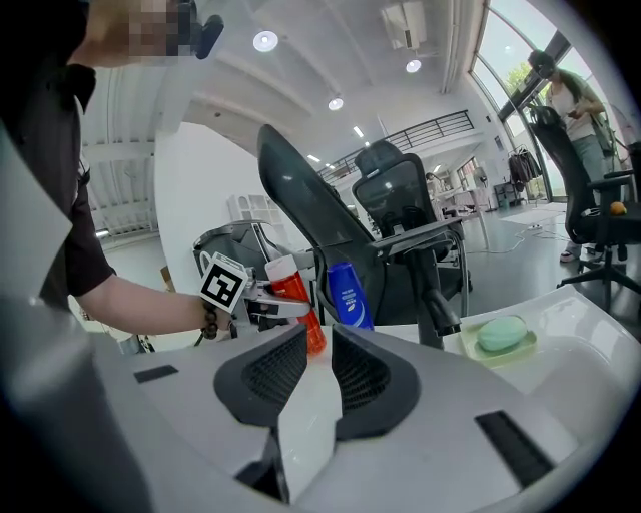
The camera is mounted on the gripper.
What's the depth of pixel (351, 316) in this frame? It's 23.0 cm away.
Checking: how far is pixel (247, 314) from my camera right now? Estimated at 22.1 cm.
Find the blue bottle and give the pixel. (350, 296)
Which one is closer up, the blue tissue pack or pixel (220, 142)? I can't spot any blue tissue pack.
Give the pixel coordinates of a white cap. (281, 268)
